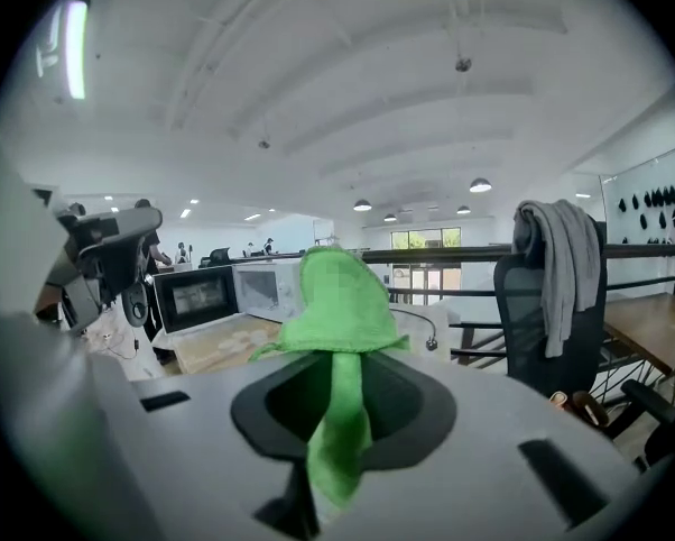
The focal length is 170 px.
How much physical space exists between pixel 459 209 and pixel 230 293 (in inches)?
266.73

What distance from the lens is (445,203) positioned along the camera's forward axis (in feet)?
16.601

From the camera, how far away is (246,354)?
1.492 ft

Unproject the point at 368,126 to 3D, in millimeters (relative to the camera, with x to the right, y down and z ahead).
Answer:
(605, -2947, 2721)

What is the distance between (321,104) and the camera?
7.203ft

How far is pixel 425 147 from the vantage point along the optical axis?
3.113 meters

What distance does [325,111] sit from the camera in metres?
2.367

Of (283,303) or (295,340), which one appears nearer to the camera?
(295,340)

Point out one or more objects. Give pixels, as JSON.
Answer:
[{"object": "bright green fabric cloth", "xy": [340, 305]}]

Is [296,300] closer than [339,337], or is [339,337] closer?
[339,337]

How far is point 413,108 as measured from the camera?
2.098 meters

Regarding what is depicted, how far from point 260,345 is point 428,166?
530.5cm

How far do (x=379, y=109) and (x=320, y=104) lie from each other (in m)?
1.092

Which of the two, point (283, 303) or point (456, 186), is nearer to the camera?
point (283, 303)

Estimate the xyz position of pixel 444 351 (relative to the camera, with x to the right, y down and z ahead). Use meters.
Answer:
(0.289, 0.228, 0.389)

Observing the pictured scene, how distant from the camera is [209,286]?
0.659 m

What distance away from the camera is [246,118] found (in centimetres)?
217.6

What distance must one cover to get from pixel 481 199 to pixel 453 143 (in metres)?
2.866
